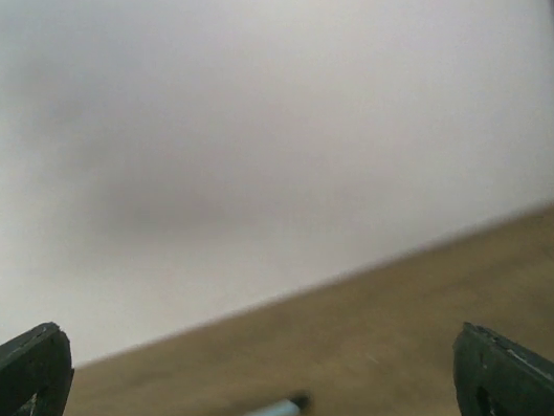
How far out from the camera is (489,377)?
8.3cm

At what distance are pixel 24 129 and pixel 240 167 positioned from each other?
1.061 ft

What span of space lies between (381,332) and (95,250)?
48.6 centimetres

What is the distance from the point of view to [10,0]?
480 mm

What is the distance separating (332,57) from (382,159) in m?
0.156

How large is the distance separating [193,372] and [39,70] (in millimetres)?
514

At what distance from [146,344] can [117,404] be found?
0.419 ft

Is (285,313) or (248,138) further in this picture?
(285,313)

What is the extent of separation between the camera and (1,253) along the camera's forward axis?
71.9 centimetres

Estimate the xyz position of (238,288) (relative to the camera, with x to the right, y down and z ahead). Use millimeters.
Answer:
(-68, 141, 717)

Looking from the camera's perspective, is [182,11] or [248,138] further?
[248,138]

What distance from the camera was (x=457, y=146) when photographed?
0.546 m

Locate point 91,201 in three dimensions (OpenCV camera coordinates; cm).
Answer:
(-29.7, -1.0, 64.0)

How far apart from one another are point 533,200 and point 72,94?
2.150 feet

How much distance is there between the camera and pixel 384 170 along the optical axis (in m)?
0.572

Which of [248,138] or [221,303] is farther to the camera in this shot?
[221,303]

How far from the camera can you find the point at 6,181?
0.631m

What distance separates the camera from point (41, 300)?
2.559 feet

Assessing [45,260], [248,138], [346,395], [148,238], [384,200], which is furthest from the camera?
[45,260]

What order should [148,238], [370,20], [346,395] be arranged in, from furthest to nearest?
[148,238] > [346,395] > [370,20]

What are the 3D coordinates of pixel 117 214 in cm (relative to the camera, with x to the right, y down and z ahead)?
(-25.8, 1.0, 64.9)

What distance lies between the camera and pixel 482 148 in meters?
0.545

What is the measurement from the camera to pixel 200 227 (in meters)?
0.650
